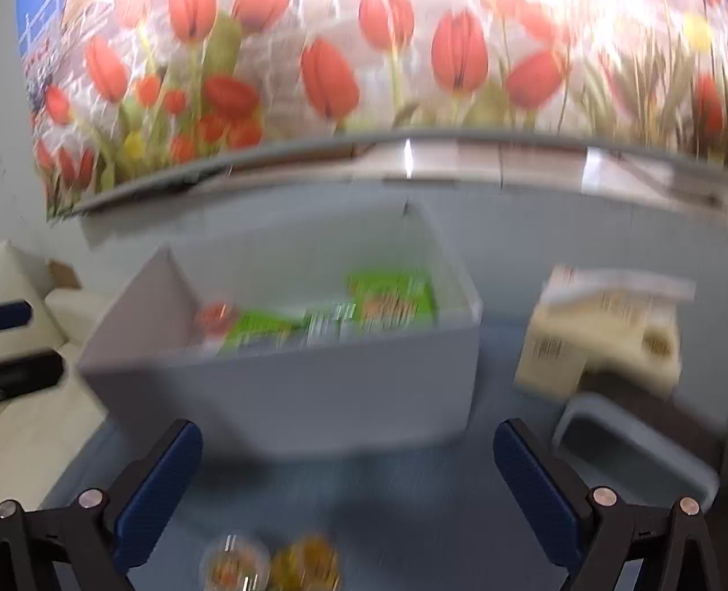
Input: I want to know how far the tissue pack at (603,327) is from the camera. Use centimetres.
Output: 22 cm or so.
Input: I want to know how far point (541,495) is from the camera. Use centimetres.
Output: 7 cm or so.
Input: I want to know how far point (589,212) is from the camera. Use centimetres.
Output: 33 cm or so.
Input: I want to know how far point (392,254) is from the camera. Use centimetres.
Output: 38 cm or so.
